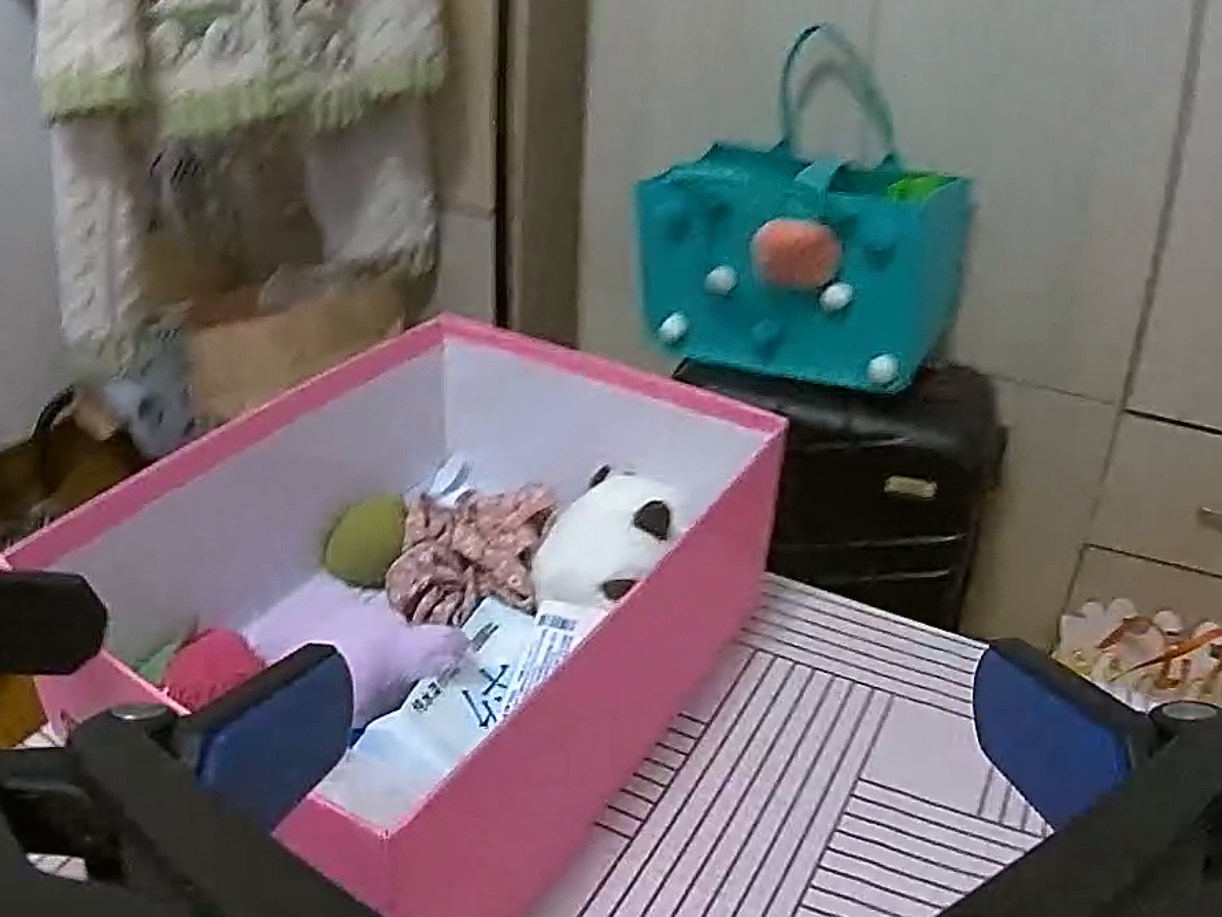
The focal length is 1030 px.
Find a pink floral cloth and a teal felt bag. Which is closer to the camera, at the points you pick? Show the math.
Pink floral cloth: pixel (471, 548), depth ≈ 46.4 cm
Teal felt bag: pixel (784, 263), depth ≈ 93.9 cm
Depths: 46.4 < 93.9
Closer: pink floral cloth
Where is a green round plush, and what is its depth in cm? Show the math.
Location: (366, 536)
Edges: (345, 582), (388, 495)
Size in pixels = √((388 − 345)² + (582 − 495)²) = 97 px
Actual size ≈ 4.8 cm
Distance from the camera = focal length × actual size / size in pixels = 1030 × 4.8 / 97 = 51.0 cm
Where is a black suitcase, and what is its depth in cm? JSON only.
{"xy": [882, 480], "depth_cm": 99.0}
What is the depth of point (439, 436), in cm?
55.5
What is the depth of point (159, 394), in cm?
140.7
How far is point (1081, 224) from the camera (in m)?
1.015
